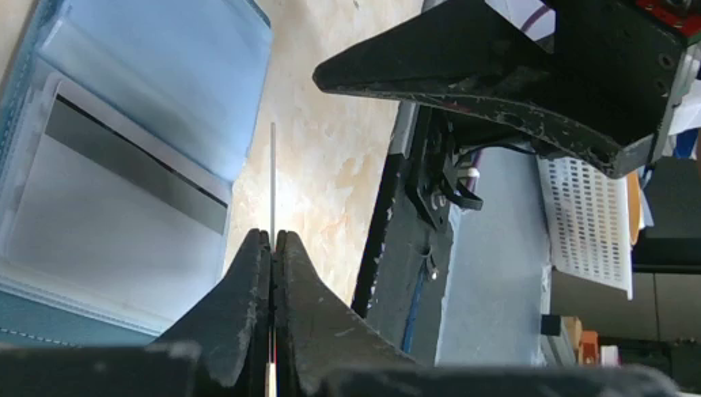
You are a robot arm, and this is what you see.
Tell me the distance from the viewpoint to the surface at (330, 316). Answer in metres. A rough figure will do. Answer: Depth: 0.09 meters.
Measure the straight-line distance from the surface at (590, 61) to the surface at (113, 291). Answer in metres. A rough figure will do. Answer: My estimate is 0.18 meters.
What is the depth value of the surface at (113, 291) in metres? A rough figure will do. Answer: The depth is 0.17 meters.
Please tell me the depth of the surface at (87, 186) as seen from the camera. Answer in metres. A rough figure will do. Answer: It's 0.16 meters away.
